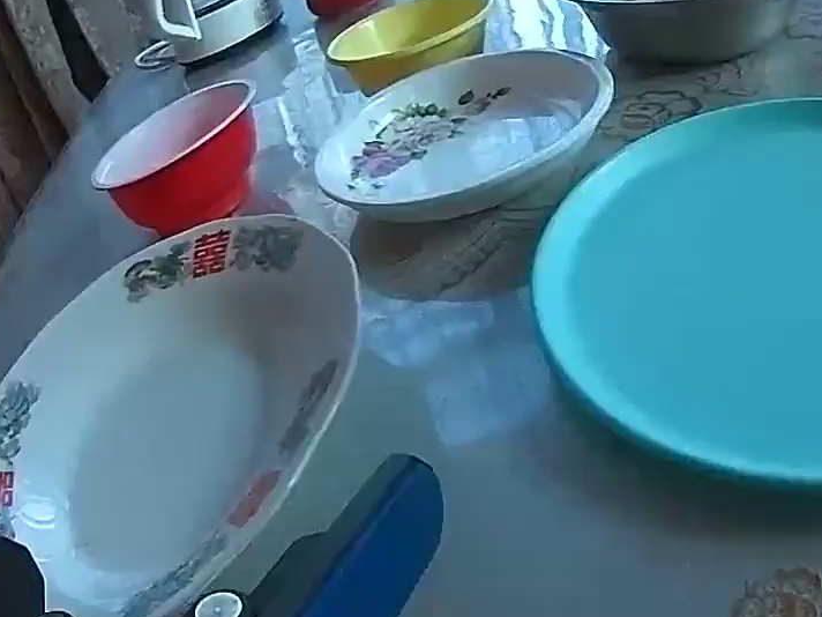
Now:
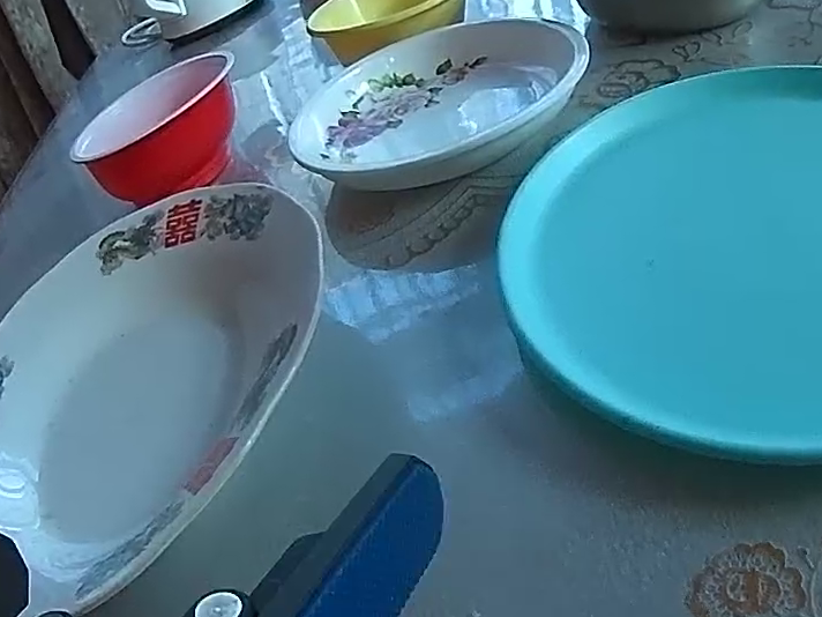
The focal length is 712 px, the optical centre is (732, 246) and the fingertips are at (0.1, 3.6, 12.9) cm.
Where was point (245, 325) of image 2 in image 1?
[281, 359]
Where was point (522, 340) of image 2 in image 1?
[559, 374]
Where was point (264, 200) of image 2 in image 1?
[296, 232]
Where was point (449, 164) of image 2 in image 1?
[478, 197]
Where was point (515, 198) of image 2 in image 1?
[546, 231]
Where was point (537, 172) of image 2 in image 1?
[567, 206]
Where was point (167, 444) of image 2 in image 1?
[206, 476]
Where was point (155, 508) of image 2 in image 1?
[197, 541]
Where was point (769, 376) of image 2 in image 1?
[802, 407]
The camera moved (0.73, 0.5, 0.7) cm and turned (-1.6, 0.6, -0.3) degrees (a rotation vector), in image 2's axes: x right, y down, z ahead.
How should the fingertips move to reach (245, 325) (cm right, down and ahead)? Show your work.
Match in image 1: (281, 359)
Lens distortion: too large to triangulate
Estimated depth ~ 21.0 cm
Right of the camera ~ -17.4 cm
Down from the camera ~ 2.8 cm
Offset = (right, down, depth) - fingertips = (-17.4, 2.8, 21.0) - (0.1, 3.6, 12.9) = (-17.5, -0.8, 8.1) cm
If I closed now, would that point be between the fingertips? no
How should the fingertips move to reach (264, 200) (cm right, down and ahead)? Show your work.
Match in image 1: (296, 232)
Lens distortion: too large to triangulate
Estimated depth ~ 22.9 cm
Right of the camera ~ -17.8 cm
Down from the camera ~ -1.8 cm
Offset = (right, down, depth) - fingertips = (-17.8, -1.8, 22.9) - (0.1, 3.6, 12.9) = (-17.9, -5.4, 10.0) cm
If I closed now, would that point be between the fingertips? no
